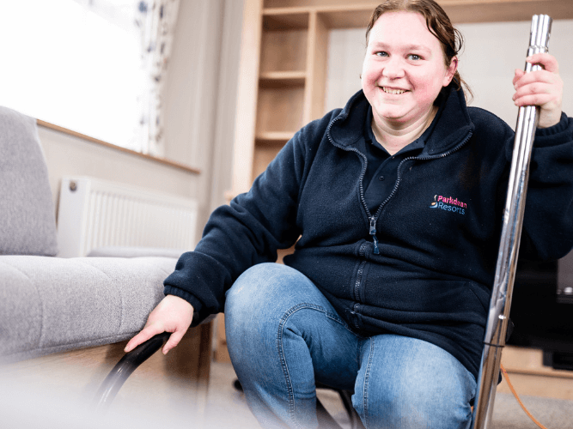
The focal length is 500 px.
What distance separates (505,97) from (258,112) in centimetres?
133

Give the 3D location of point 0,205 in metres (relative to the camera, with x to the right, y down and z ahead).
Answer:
(-0.66, -0.02, 1.15)

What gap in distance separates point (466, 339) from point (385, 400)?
0.19 meters

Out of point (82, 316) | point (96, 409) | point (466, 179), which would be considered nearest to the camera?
point (96, 409)

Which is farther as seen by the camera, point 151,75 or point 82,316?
point 151,75

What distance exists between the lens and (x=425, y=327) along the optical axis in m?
0.88

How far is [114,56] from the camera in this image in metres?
2.51

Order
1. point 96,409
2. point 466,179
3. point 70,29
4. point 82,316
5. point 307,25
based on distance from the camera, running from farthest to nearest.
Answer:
point 307,25 → point 70,29 → point 466,179 → point 82,316 → point 96,409

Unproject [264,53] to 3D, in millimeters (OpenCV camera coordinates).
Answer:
(-129, -929, 2900)

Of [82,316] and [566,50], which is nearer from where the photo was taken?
[82,316]

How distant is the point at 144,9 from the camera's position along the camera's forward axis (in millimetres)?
2569

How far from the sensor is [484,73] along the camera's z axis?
2.63 m

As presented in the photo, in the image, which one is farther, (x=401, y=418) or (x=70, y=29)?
(x=70, y=29)

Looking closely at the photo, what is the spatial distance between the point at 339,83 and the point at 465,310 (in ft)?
7.07

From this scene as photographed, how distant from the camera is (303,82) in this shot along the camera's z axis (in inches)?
109

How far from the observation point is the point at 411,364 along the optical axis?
0.80 m

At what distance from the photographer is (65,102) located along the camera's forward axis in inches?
88.3

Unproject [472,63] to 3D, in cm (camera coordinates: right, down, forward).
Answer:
(98, -79, 264)

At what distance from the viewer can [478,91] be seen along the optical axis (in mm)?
2629

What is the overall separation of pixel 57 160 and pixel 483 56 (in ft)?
6.97

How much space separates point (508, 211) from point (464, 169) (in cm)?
24

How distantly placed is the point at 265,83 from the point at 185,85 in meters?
0.53

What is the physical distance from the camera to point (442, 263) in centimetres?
92
